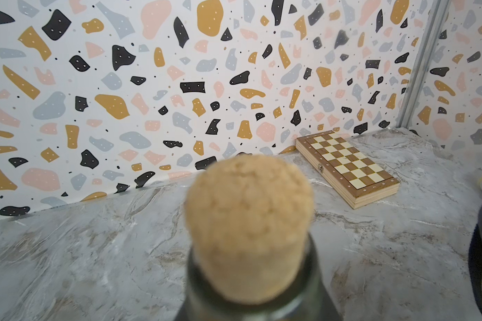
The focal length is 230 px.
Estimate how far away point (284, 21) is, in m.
0.523
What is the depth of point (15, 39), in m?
0.372
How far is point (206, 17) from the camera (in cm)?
46.2
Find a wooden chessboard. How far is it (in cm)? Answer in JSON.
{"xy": [359, 179], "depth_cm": 51.3}
